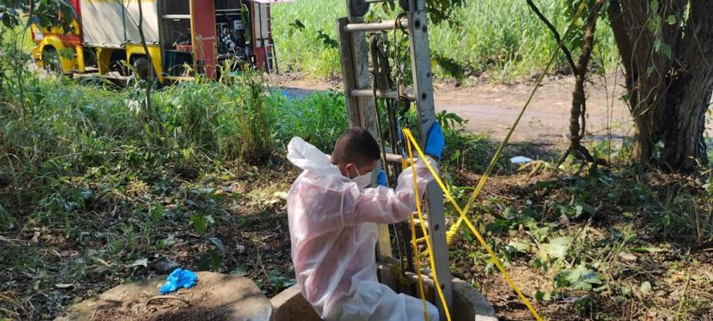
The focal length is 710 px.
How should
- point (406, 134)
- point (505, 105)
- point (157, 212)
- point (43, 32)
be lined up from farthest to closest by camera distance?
1. point (43, 32)
2. point (505, 105)
3. point (157, 212)
4. point (406, 134)

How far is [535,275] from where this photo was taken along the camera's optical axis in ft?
13.6

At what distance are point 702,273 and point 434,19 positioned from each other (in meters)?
3.30

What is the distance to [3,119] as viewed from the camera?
5.94 metres

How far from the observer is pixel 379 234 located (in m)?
3.71

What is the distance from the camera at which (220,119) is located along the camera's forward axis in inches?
258

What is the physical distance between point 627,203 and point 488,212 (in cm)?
98

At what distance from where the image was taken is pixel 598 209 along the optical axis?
4.85 m

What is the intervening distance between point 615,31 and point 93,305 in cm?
435

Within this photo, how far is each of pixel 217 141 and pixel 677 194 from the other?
3.80 metres

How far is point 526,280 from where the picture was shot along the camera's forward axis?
4.11 m

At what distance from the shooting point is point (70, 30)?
5.74 meters

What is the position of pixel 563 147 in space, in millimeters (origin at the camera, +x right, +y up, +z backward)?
(2071, 133, -7152)

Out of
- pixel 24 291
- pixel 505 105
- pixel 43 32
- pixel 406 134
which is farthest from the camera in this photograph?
pixel 43 32

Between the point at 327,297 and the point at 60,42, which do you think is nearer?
the point at 327,297

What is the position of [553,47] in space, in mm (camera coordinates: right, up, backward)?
(3062, 1762, -11102)

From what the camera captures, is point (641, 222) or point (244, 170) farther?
point (244, 170)

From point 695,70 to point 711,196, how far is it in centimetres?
113

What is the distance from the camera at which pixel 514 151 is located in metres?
7.04

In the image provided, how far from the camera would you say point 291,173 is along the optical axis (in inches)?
241

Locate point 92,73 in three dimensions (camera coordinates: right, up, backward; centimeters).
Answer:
(-455, 151, -1229)

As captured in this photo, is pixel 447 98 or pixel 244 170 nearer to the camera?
pixel 244 170

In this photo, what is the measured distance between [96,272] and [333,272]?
1921mm
